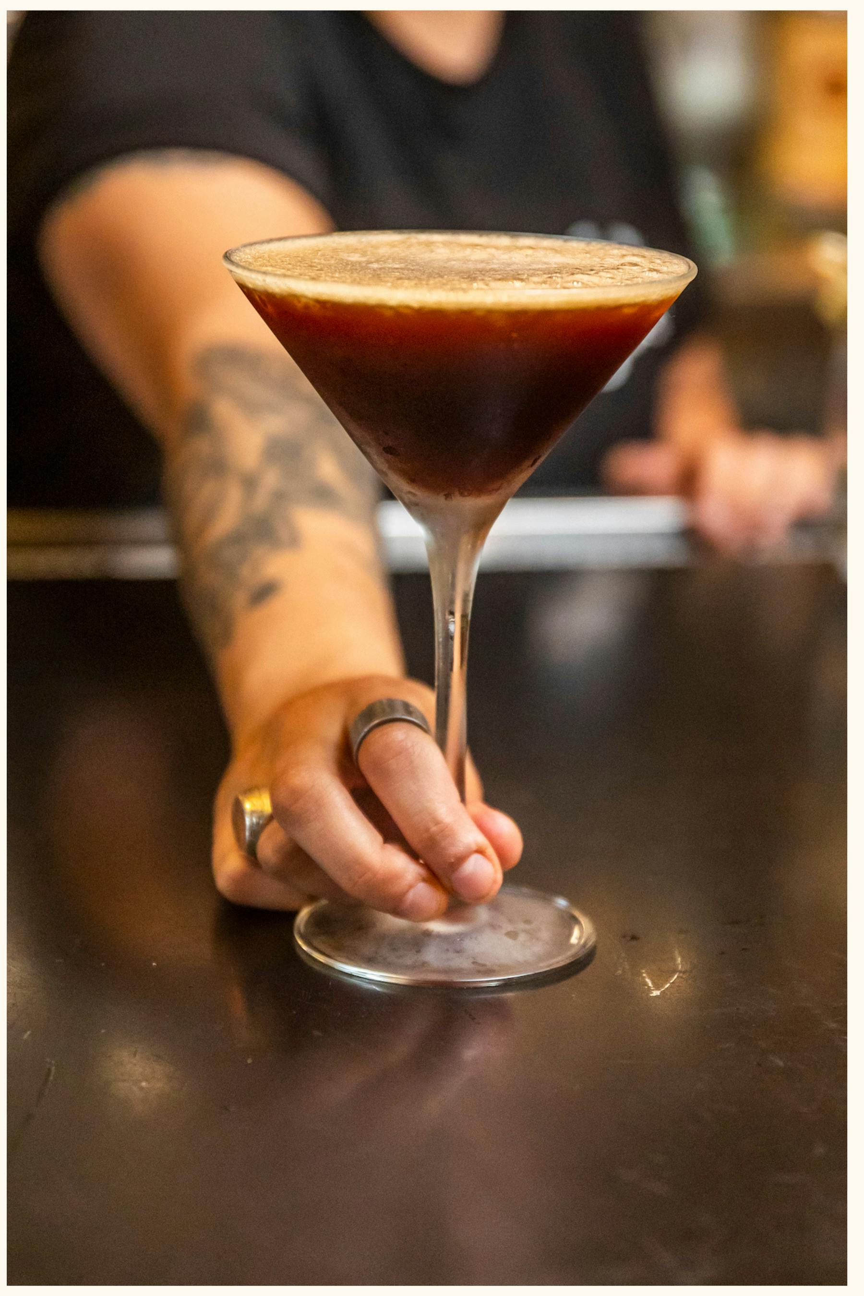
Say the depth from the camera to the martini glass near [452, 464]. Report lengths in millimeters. I'd estimate 497 mm.
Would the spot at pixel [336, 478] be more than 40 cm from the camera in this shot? yes
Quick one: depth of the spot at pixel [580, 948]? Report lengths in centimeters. That's 51.8 cm.
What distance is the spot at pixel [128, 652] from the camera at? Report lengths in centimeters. The depth is 72.4 cm.
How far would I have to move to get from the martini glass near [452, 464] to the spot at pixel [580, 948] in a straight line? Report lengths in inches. Approximately 4.8 in.
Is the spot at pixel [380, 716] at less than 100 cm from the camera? yes
